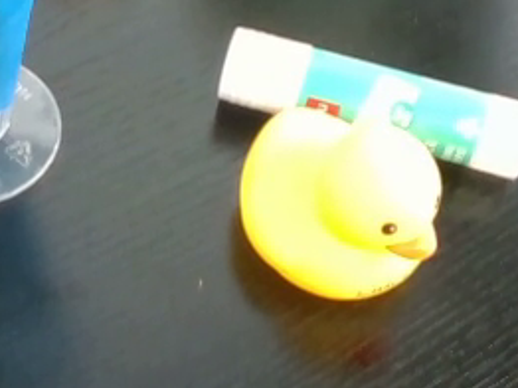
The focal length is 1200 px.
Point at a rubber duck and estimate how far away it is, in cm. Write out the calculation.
Position in the image: (339, 196)
Opposite edges: (241, 192), (431, 219)
Size in pixels = √((431 − 241)² + (219 − 192)²) = 192 px
Real size ≈ 5.0 cm
Distance from the camera = focal length × real size ÷ size in pixels = 1200 × 5.0 ÷ 192 = 31.2 cm
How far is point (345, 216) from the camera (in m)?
0.288
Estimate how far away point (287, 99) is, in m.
0.329
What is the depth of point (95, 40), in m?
0.358
